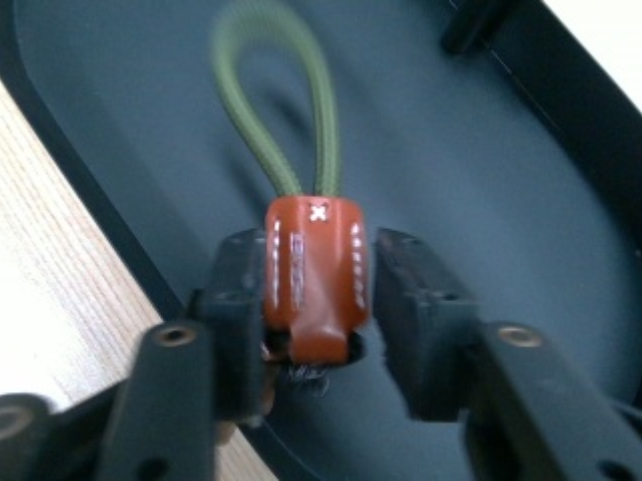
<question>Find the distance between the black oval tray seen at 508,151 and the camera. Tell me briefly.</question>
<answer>0.167 m, roughly.</answer>
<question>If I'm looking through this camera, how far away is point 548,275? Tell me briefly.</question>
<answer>The camera is 0.162 m from point 548,275.</answer>
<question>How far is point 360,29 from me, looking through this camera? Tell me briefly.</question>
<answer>0.169 m or so.</answer>
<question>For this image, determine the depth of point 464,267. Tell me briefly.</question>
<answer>I'd estimate 0.160 m.</answer>
